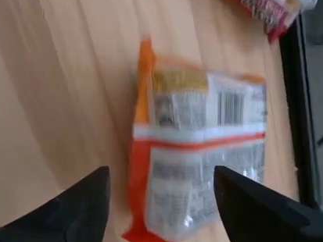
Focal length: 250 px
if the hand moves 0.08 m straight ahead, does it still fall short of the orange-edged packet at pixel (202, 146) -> nope
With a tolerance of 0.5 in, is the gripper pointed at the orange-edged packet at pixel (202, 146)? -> nope
